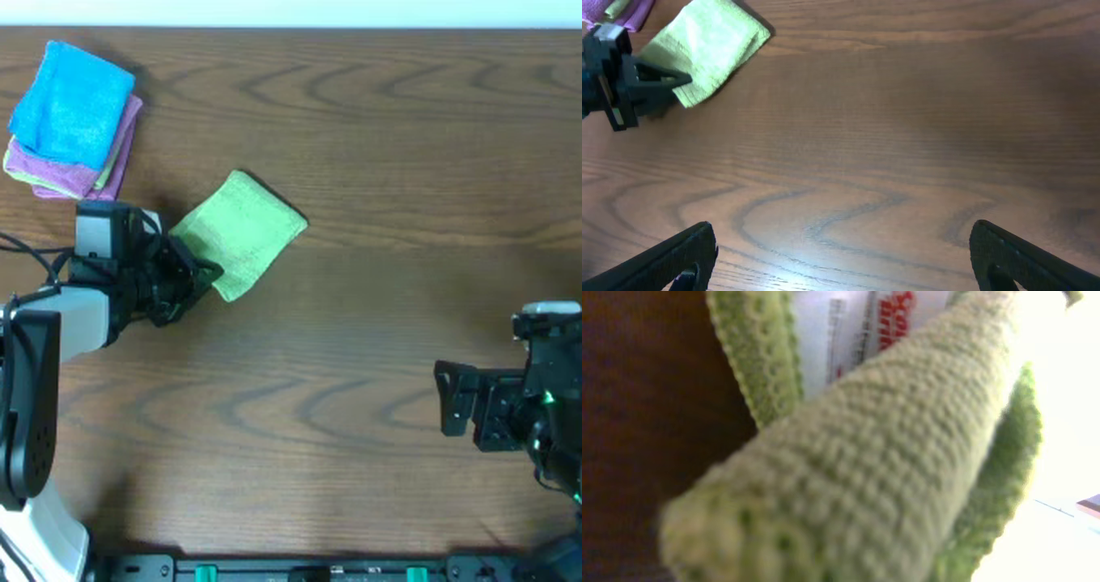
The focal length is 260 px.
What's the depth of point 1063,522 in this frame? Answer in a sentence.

The camera is separated from point 1063,522 by 1.92 meters.

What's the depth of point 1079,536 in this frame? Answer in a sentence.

The camera is separated from point 1079,536 by 1.96 meters.

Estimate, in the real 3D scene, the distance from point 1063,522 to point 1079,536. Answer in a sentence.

Going straight from point 1063,522 to point 1079,536 covers 0.20 meters.

